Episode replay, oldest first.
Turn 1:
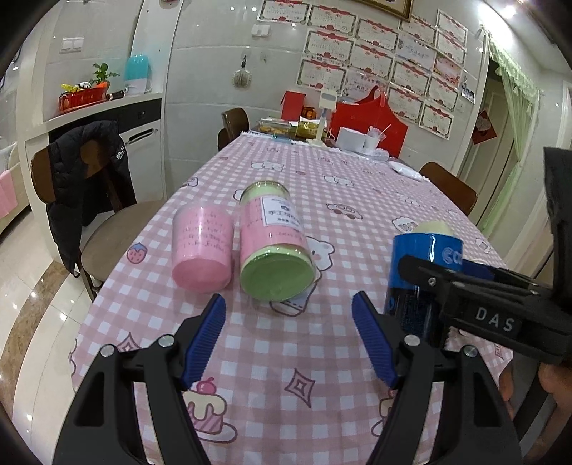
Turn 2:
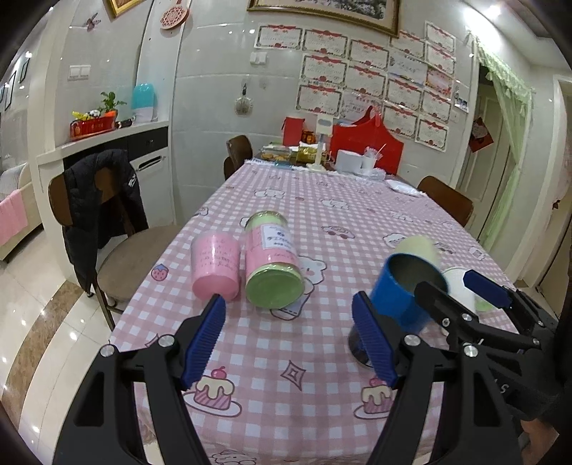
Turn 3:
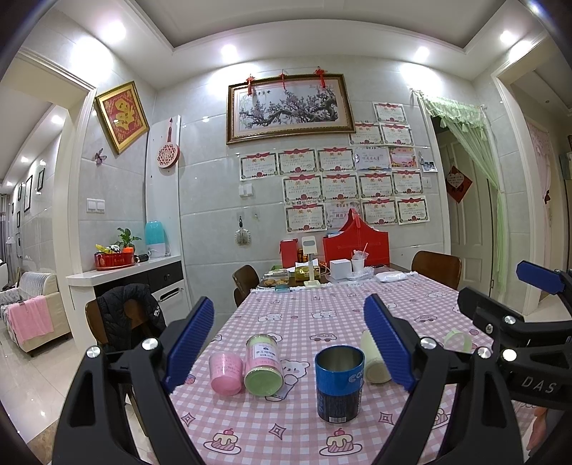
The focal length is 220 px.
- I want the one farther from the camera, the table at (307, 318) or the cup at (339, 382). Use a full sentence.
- Of the table at (307, 318) and the cup at (339, 382), the one with the larger depth is the table.
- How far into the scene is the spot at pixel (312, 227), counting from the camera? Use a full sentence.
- By my estimate, the spot at pixel (312, 227) is 1.542 metres from the camera.
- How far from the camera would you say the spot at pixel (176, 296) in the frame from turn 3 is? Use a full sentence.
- The image puts the spot at pixel (176, 296) in the frame from turn 3 at a depth of 1.448 metres.
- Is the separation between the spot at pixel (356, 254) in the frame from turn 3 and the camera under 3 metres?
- yes
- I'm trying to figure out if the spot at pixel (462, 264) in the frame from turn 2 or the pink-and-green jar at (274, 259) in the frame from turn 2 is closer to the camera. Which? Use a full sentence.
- Between the spot at pixel (462, 264) in the frame from turn 2 and the pink-and-green jar at (274, 259) in the frame from turn 2, the one that comes first in depth is the pink-and-green jar at (274, 259) in the frame from turn 2.
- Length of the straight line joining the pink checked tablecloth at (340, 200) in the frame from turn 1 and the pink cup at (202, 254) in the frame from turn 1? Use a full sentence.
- As the crow flies, the pink checked tablecloth at (340, 200) in the frame from turn 1 to the pink cup at (202, 254) in the frame from turn 1 is 0.325 metres.
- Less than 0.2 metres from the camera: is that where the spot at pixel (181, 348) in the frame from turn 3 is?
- yes
